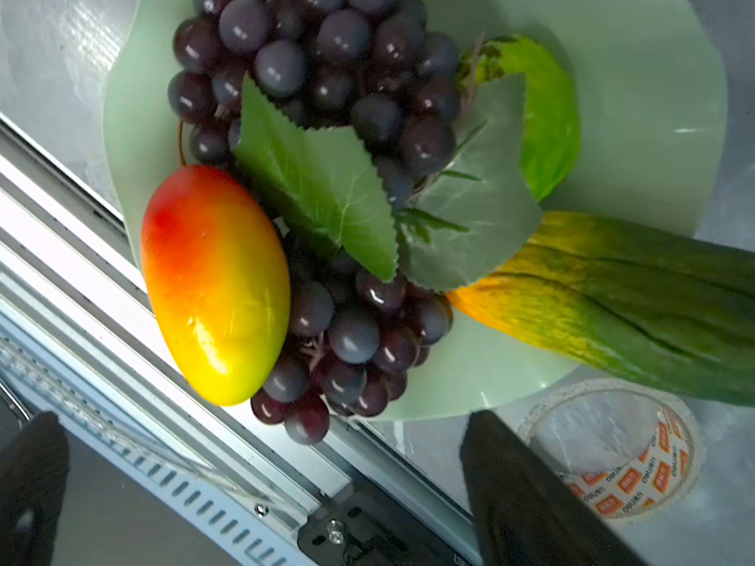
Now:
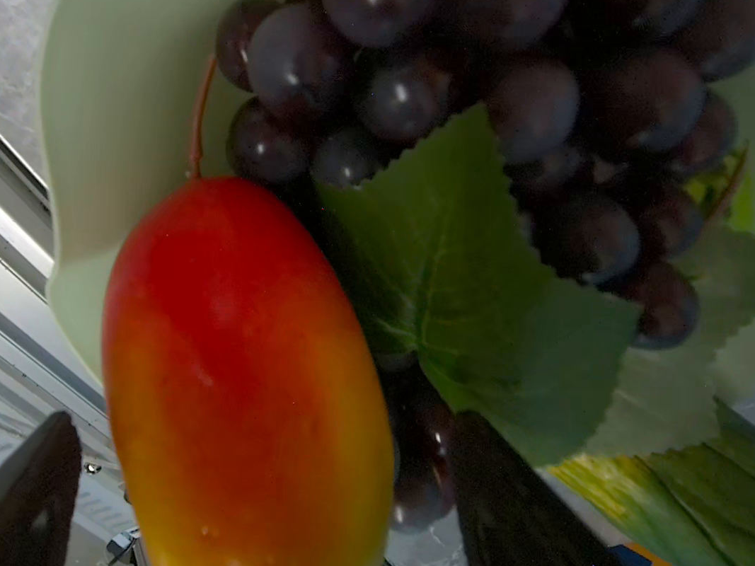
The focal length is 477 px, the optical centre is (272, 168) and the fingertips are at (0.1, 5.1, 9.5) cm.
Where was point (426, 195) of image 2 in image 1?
[256, 125]
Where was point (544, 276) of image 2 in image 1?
[300, 133]
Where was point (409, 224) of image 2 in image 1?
[262, 148]
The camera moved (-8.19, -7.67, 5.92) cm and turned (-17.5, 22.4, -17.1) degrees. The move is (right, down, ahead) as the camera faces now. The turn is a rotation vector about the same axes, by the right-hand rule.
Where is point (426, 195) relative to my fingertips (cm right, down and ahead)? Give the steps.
Match in image 1: (256, 125)
Lens distortion: small
With the camera's turn undone = (256, 125) rotated by (17.5, -22.4, 17.1) degrees = (89, -77)
Parallax in x = 89 − 426 = -337 px
Pixels from centre = 89 − 272 = -183 px
Depth = (focal length × move right − pixels from centre × move ahead) / parallax = (477 × (-8.19) − (-183) × 5.92) / (-337) = (-3906.63 − (-1083.36)) / (-337) = -2823.27 / (-337) = 8.4 cm
Right of the camera = (x − centre x) × depth / focal length = (426 − 272) × 8.4 / 477 = 2.7 cm
Down from the camera = (y − centre y) × depth / focal length = (195 − 168) × 8.4 / 477 = 0.5 cm
From the fingertips = (right, down, depth) − fingertips = (2.7, 0.5, 8.4) − (0.1, 5.1, 9.5) = (2.6, -4.6, -1.1) cm
If I closed now, would that point be between the fingertips? no
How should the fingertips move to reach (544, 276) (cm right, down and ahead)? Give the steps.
Match in image 1: (300, 133)
Lens distortion: small
With the camera's turn undone = (300, 133) rotated by (17.5, -22.4, 17.1) degrees = (139, -46)
Parallax in x = 139 − 544 = -405 px
Pixels from centre = 139 − 272 = -133 px
Depth = (focal length × move right − pixels from centre × move ahead) / parallax = (477 × (-8.19) − (-133) × 5.92) / (-405) = (-3906.63 − (-787.36)) / (-405) = -3119.27 / (-405) = 7.7 cm
Right of the camera = (x − centre x) × depth / focal length = (544 − 272) × 7.7 / 477 = 4.4 cm
Down from the camera = (y − centre y) × depth / focal length = (276 − 168) × 7.7 / 477 = 1.7 cm
From the fingertips = (right, down, depth) − fingertips = (4.4, 1.7, 7.7) − (0.1, 5.1, 9.5) = (4.3, -3.4, -1.8) cm
If I closed now, would that point be between the fingertips? no
